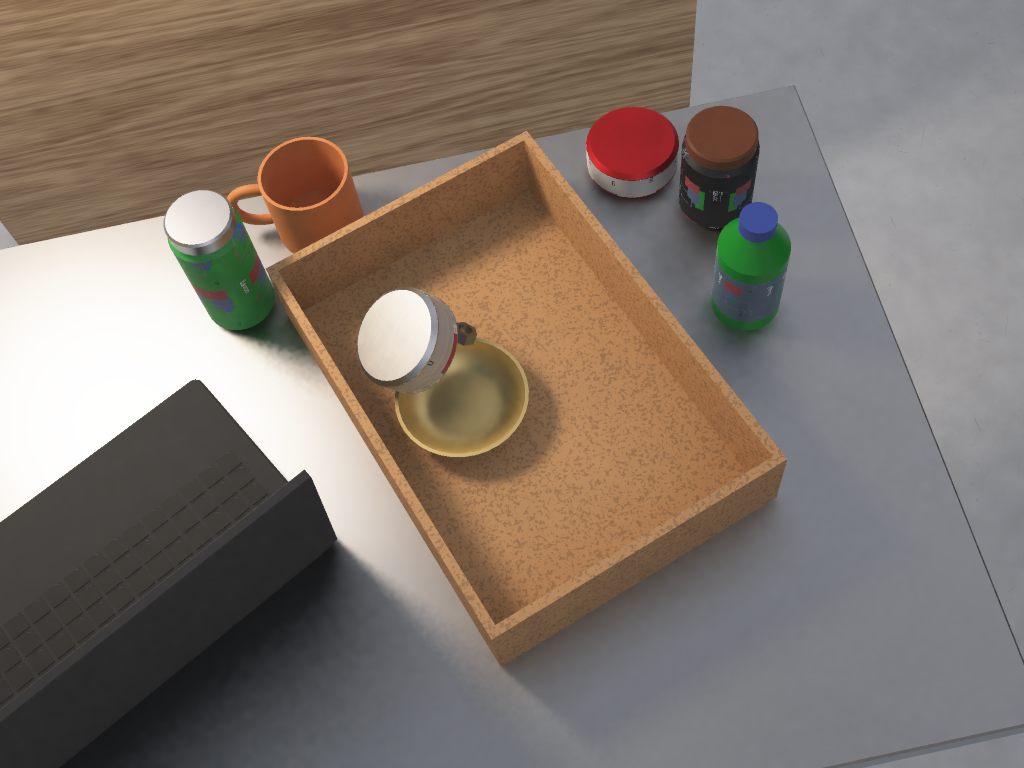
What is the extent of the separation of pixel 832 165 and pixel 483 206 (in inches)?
42.75

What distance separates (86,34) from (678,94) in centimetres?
77.9

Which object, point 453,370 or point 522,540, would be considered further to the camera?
point 453,370

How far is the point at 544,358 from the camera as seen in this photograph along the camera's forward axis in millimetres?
1074

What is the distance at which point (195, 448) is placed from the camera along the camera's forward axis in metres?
1.050

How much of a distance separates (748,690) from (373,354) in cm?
39.8

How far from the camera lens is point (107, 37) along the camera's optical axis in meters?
1.438

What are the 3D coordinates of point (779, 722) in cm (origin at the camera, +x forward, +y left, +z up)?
(91.9, -19.8, -25.1)

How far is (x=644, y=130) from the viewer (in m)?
1.140

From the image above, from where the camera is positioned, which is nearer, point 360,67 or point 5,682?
point 5,682

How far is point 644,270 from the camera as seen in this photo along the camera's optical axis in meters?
1.111

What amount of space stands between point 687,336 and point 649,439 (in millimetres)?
97

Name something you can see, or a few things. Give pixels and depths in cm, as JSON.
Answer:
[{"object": "can", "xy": [632, 152], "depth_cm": 112.9}, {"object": "laptop", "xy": [123, 554], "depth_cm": 101.0}]

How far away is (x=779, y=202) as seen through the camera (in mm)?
1133

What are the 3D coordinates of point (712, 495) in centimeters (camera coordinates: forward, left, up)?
(92.6, -15.0, -8.3)

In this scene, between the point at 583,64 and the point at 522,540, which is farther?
the point at 583,64

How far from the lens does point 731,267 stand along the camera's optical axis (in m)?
1.001

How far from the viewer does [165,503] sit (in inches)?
40.46
